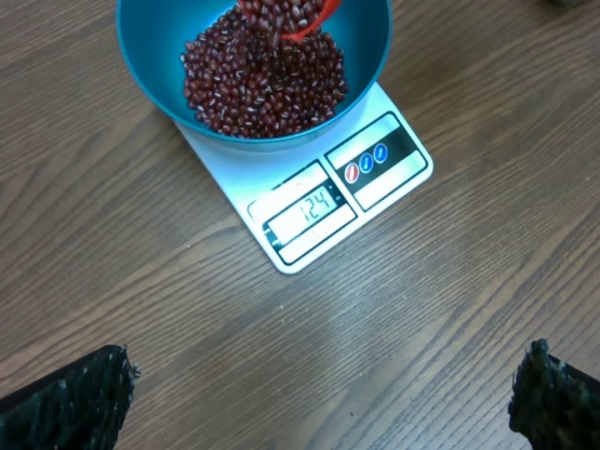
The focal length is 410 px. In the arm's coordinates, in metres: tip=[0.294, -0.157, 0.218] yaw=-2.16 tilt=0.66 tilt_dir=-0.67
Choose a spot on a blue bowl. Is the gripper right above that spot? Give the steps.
Blue bowl: pixel (160, 24)
Where the gripper would land: (307, 327)
Offset right in the picture: about -0.108 m
Offset up in the picture: about 0.205 m
Picture right, in the arm's axes = (cos(yaw), sin(yaw)) = (cos(-2.16), sin(-2.16)) = (-0.556, -0.831)
Picture up, in the arm's axes = (-sin(yaw), cos(yaw)) = (0.831, -0.556)
Move = offset right * picture right + offset up * picture up = -0.108 * (-0.556, -0.831) + 0.205 * (0.831, -0.556) = (0.230, -0.024) m
Goal = tip + move = (0.294, -0.157) + (0.230, -0.024) = (0.524, -0.181) m
Length of the move = sqrt(0.230^2 + (-0.024)^2) = 0.231 m
Lined up (within 0.02 m)? 0.231 >= 0.02, so no
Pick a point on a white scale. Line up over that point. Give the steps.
White scale: pixel (308, 191)
Where the gripper would land: (307, 327)
Offset right in the picture: about -0.003 m
Offset up in the picture: about 0.104 m
Picture right, in the arm's axes = (cos(yaw), sin(yaw)) = (cos(-2.16), sin(-2.16)) = (-0.556, -0.831)
Picture up, in the arm's axes = (-sin(yaw), cos(yaw)) = (0.831, -0.556)
Move = offset right * picture right + offset up * picture up = -0.003 * (-0.556, -0.831) + 0.104 * (0.831, -0.556) = (0.088, -0.055) m
Goal = tip + move = (0.294, -0.157) + (0.088, -0.055) = (0.382, -0.212) m
Length of the move = sqrt(0.088^2 + (-0.055)^2) = 0.104 m
Lined up before moving (within 0.02 m)? 0.104 >= 0.02, so no
